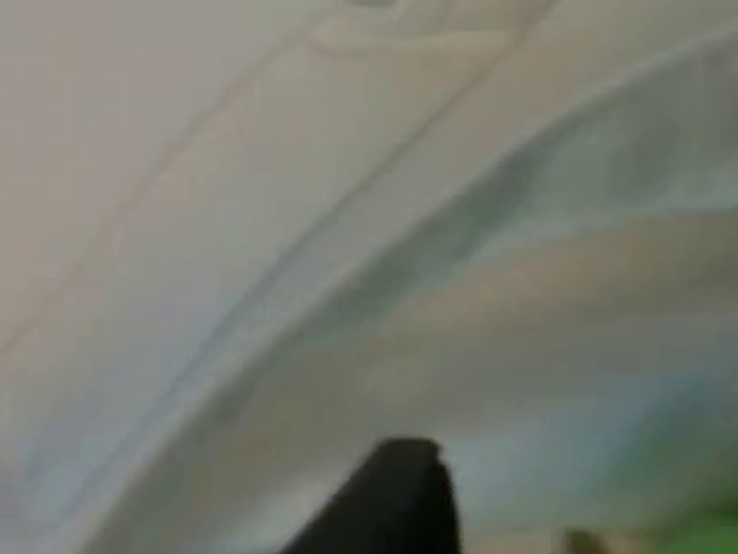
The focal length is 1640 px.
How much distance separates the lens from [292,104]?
0.843 feet

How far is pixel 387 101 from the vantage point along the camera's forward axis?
250 mm

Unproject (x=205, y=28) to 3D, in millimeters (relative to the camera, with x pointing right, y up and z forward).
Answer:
(-27, 42, 285)

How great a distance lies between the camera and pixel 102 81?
0.289 meters

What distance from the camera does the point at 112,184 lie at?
0.285 metres

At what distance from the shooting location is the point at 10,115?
29.3 cm

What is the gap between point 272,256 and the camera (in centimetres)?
24.7

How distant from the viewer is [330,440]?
8.82 inches

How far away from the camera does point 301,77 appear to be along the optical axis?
259 mm

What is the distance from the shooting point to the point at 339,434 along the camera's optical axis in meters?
0.224
